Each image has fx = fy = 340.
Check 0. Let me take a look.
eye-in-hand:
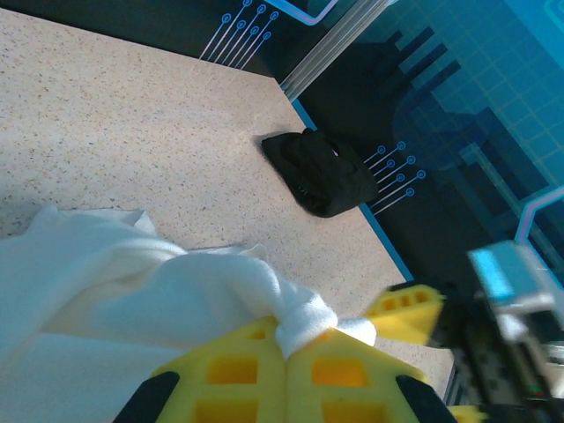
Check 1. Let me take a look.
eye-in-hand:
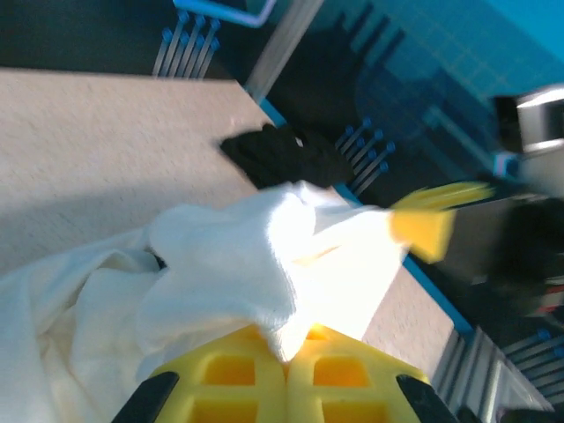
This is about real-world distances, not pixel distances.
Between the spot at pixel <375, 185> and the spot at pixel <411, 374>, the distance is 712 mm.
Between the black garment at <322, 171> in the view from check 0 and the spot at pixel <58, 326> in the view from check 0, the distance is 443 mm.
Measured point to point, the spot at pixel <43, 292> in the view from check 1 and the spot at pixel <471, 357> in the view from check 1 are 657 mm apart.
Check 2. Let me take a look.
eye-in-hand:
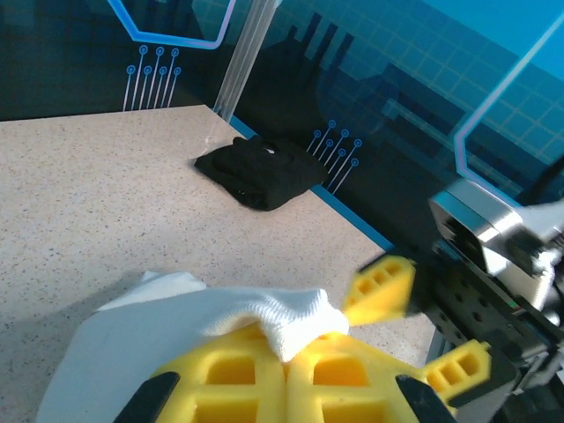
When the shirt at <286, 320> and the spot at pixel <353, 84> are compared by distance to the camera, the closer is the shirt at <286, 320>.
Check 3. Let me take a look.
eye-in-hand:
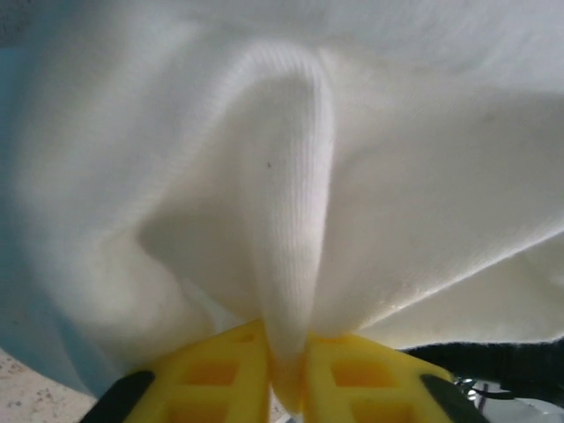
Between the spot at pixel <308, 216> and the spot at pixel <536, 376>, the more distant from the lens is the spot at pixel <536, 376>.
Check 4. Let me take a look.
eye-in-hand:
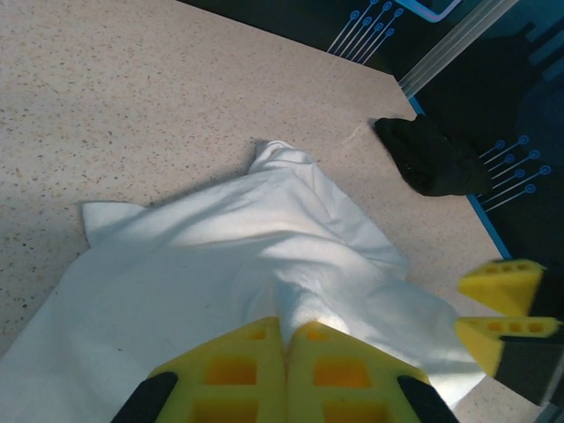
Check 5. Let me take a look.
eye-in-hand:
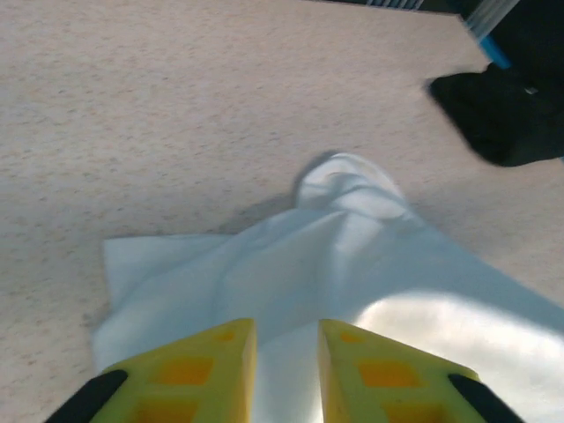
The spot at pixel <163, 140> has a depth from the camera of 343 mm.
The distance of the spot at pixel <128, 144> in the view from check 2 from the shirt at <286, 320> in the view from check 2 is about 610 mm.
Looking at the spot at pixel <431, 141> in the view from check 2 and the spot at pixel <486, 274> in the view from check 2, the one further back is the spot at pixel <431, 141> in the view from check 2.
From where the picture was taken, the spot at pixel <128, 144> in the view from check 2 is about 600 mm away.
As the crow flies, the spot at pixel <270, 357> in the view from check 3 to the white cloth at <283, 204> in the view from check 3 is 35 mm.
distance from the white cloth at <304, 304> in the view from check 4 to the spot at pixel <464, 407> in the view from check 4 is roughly 434 mm
